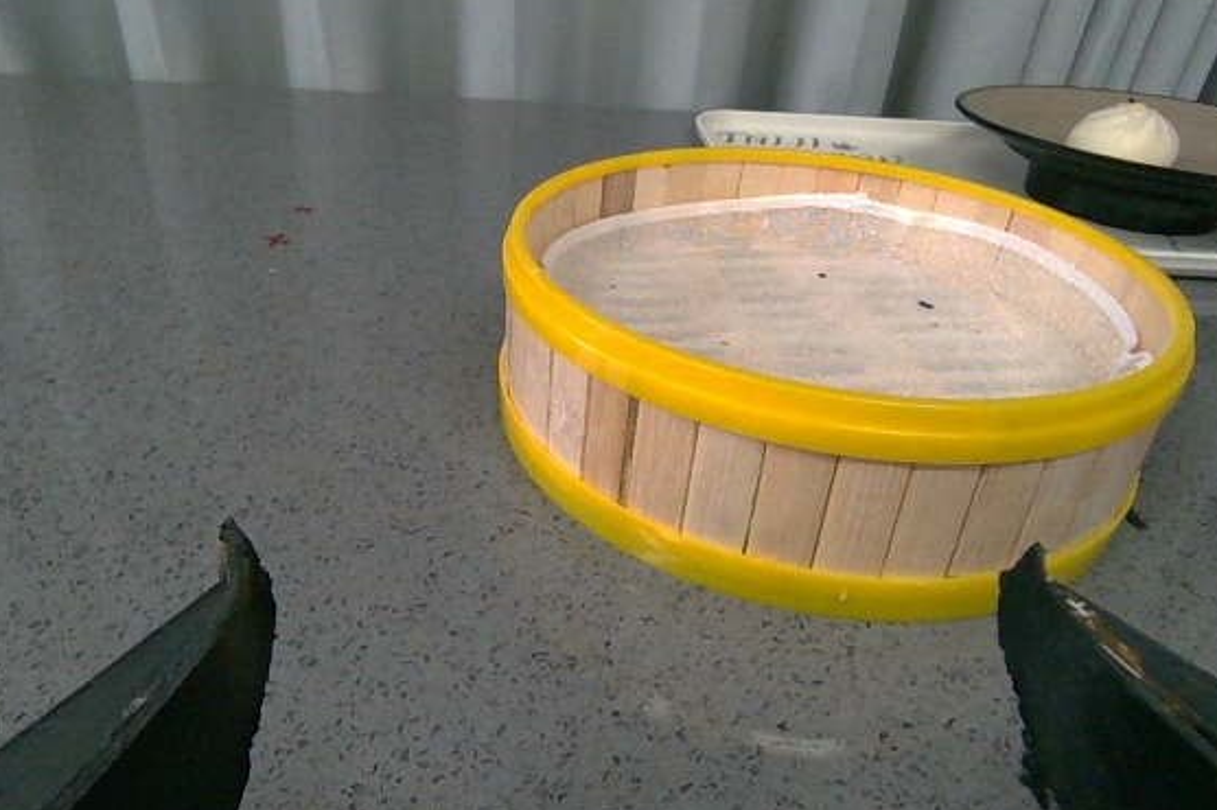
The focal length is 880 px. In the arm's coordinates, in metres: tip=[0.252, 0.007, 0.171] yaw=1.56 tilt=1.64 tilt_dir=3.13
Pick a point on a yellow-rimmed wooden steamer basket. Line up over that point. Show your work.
Yellow-rimmed wooden steamer basket: pixel (795, 493)
Where the gripper would land: below the picture
Error right in the picture: about 0.054 m
Error up in the picture: about 0.104 m
Picture right, in the arm's axes = (cos(yaw), sin(yaw)) = (cos(1.56), sin(1.56)) = (0.011, 1.000)
Picture up, in the arm's axes = (-sin(yaw), cos(yaw)) = (-1.000, 0.011)
Move = error right * picture right + error up * picture up = 0.054 * (0.011, 1.000) + 0.104 * (-1.000, 0.011) = (-0.103, 0.055) m
New position = tip + move = (0.252, 0.007) + (-0.103, 0.055) = (0.149, 0.062) m
Distance to move = sqrt((-0.103)^2 + 0.055^2) = 0.117 m
Lined up already (within 0.02 m)? 0.117 >= 0.02, so no
